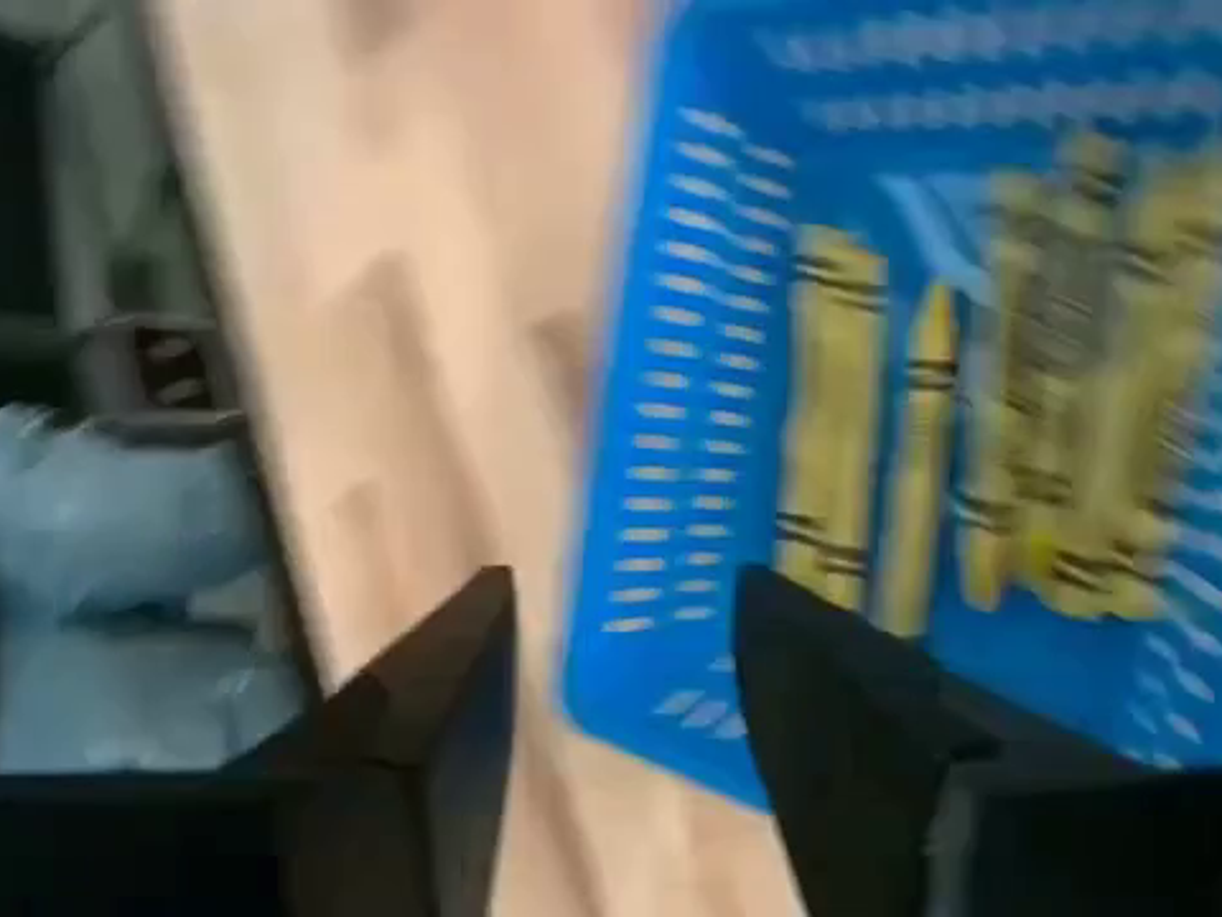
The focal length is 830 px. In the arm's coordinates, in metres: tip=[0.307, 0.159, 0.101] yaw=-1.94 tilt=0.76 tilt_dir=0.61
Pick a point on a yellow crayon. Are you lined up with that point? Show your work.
Yellow crayon: at (986, 500)
Spot straight below the gripper: (884, 549)
Gap right in the image ≈ 0.022 m
Gap up in the image ≈ 0.012 m
Image right, in the arm's axes = (cos(yaw), sin(yaw)) = (cos(-1.94), sin(-1.94)) = (-0.361, -0.933)
Image up, in the arm's axes = (-sin(yaw), cos(yaw)) = (0.933, -0.361)
Move = gap right × image right + gap up × image up = 0.022 × (-0.361, -0.933) + 0.012 × (0.933, -0.361) = (0.003, -0.025) m
Target = tip + move = (0.307, 0.159) + (0.003, -0.025) = (0.310, 0.134) m
Length of the move = √(0.003² + (-0.025)²) = 0.025 m
Lined up (within 0.02 m)? 0.025 ≥ 0.02, so no
